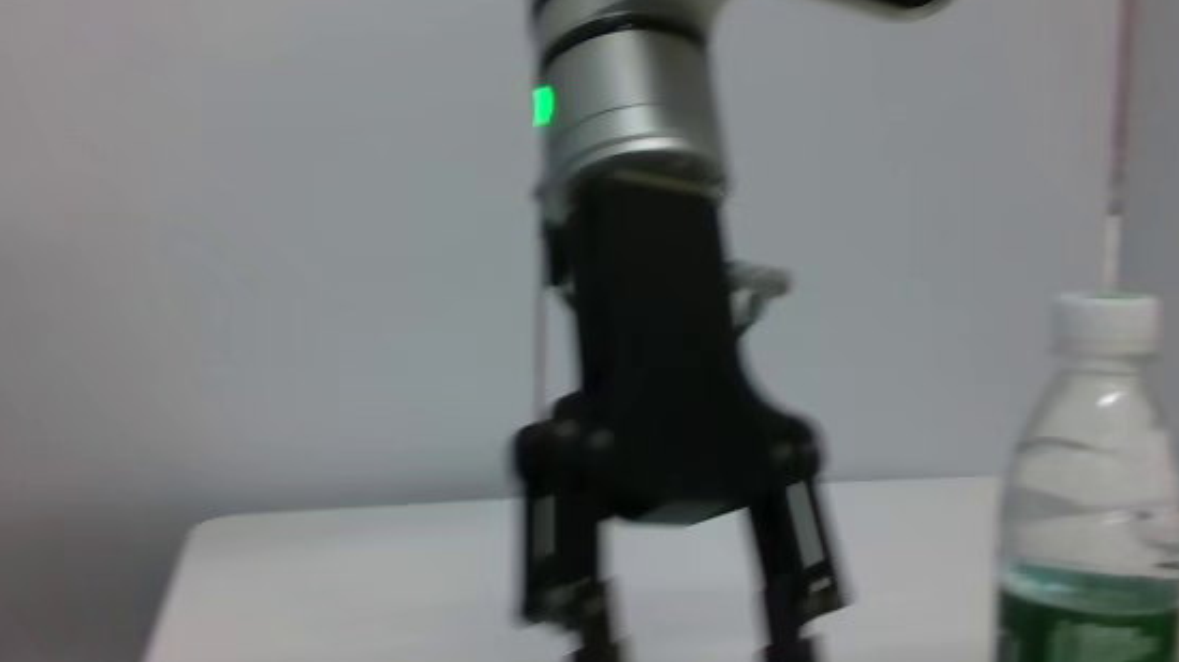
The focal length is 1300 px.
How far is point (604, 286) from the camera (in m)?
0.36
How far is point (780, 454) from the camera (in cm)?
37.2
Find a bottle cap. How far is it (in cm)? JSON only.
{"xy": [1094, 323], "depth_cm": 41.4}
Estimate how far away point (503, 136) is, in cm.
83.3
